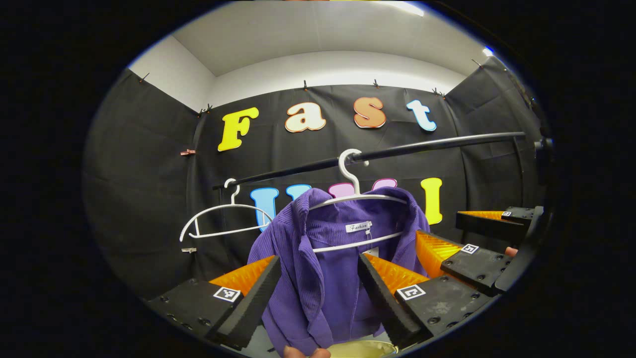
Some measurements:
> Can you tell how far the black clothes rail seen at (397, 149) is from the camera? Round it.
Around 26cm.
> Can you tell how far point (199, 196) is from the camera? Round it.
Around 84cm.
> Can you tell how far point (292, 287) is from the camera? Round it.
Around 21cm.
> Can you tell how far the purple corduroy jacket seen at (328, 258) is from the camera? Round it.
Around 25cm.
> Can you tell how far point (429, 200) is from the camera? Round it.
Around 69cm.
